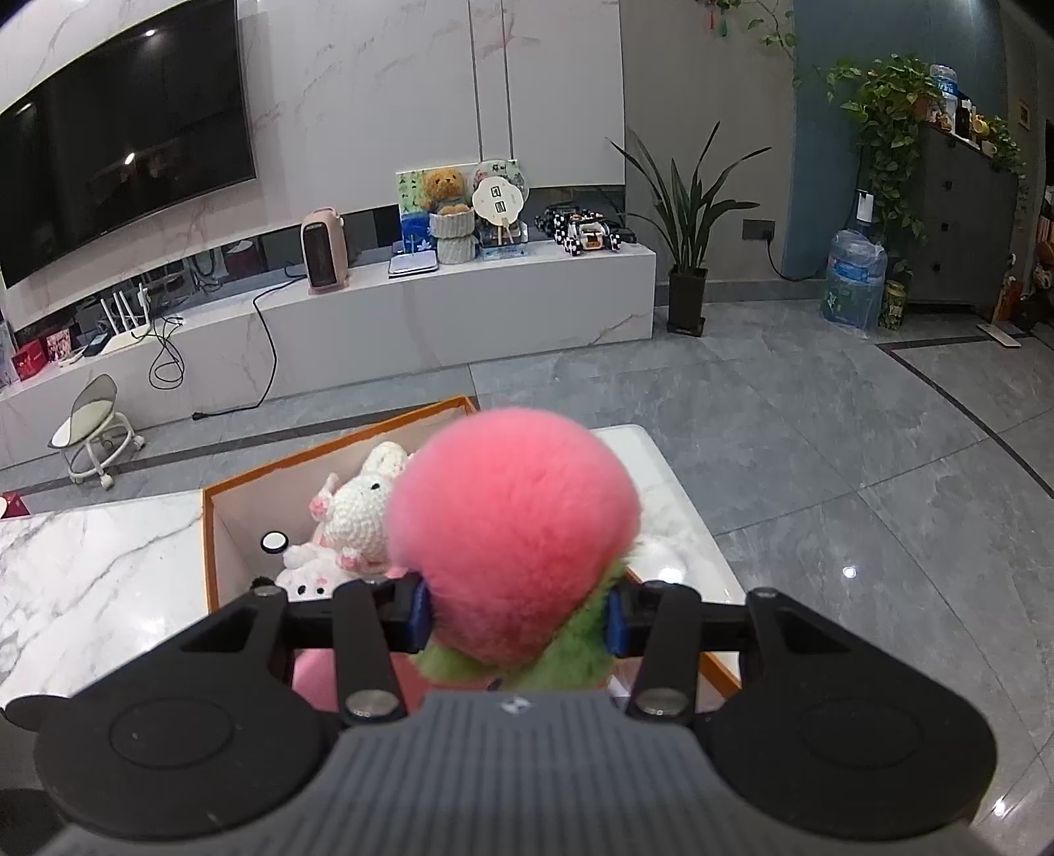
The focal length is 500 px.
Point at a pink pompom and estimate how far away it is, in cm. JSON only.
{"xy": [514, 509], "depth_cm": 10.2}
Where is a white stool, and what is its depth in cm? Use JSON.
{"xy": [97, 420], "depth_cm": 110.9}
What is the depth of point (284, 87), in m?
1.108
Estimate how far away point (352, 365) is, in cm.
145.0
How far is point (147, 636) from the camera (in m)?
0.322
